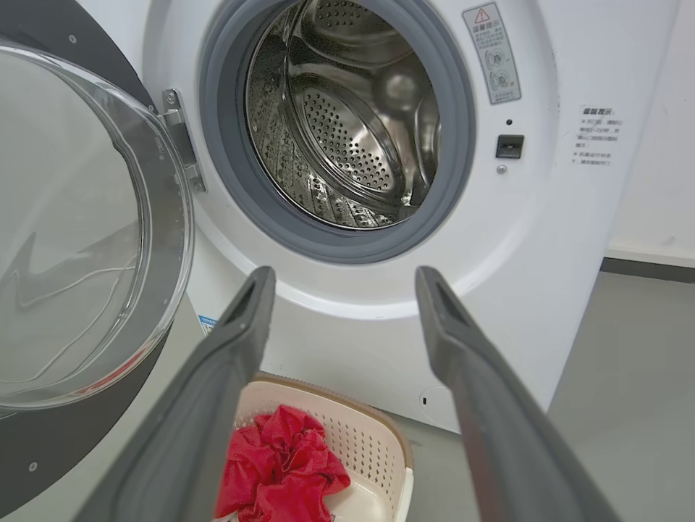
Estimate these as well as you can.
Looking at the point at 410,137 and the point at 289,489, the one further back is the point at 410,137.
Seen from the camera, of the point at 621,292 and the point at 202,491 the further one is the point at 621,292.
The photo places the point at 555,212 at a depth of 34cm.
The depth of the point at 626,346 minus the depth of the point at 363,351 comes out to 18cm.
